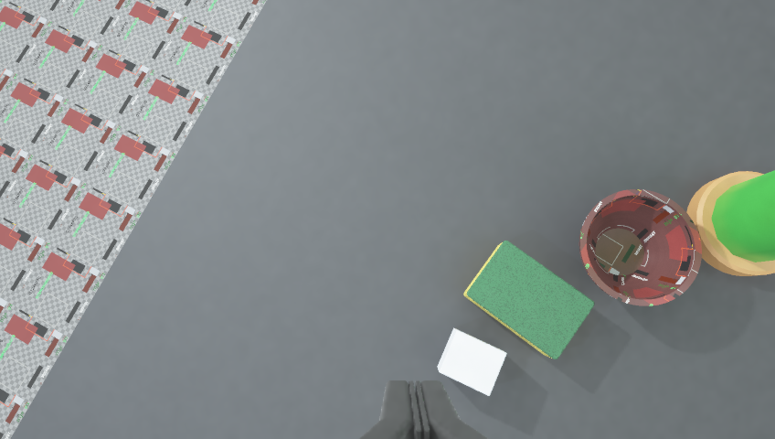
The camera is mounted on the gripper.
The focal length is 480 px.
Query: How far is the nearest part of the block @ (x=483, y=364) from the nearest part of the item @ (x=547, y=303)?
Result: 1.9 centimeters
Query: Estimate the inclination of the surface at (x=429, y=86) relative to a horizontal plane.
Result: 0°
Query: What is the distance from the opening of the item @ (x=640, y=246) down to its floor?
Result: 4.0 centimeters
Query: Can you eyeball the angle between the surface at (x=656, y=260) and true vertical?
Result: 36°
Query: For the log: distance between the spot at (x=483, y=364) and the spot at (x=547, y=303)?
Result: 7.3 centimeters
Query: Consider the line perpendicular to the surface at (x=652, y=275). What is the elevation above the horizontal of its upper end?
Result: 34°
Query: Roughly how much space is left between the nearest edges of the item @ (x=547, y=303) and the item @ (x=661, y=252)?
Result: 1.1 centimeters
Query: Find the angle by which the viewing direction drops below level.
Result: 79°
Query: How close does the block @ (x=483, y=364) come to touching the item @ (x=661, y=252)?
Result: 9.0 centimeters
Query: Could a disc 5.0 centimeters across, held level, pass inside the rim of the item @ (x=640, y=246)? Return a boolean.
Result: True
